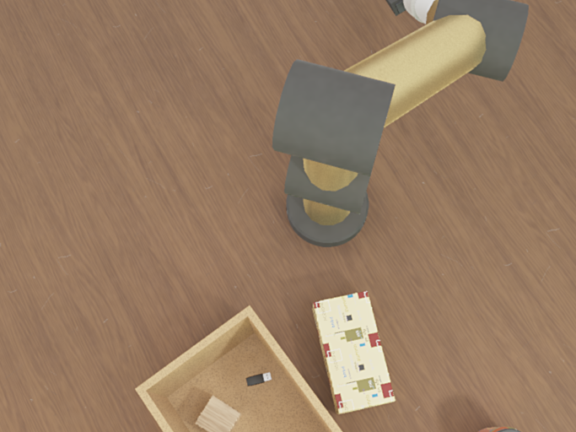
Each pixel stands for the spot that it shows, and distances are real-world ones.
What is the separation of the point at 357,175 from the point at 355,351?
11.42 inches

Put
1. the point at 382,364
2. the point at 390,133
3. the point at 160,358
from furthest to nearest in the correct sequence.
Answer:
the point at 390,133 → the point at 160,358 → the point at 382,364

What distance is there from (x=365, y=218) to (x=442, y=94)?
0.296m

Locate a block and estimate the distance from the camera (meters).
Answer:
(218, 418), 1.104 meters

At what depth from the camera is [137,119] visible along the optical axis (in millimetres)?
1305

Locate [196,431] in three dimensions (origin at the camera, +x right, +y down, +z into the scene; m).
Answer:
(-0.149, 0.349, 1.131)

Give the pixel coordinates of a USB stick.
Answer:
(258, 379)

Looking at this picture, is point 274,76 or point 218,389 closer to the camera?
point 218,389

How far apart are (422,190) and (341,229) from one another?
173 mm

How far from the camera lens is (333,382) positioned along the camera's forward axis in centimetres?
109.2

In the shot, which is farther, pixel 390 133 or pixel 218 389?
pixel 390 133

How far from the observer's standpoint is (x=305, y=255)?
4.007 ft

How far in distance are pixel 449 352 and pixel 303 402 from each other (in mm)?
257

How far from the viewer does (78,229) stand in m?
1.241

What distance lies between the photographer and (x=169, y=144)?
1.288 metres

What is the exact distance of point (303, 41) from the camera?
135.0cm

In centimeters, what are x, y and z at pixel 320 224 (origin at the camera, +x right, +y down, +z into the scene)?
(5.6, 1.4, 119.7)

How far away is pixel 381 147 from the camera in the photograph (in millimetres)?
1281

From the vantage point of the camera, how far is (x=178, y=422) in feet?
3.542

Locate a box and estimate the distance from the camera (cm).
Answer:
(352, 353), 110.6 cm
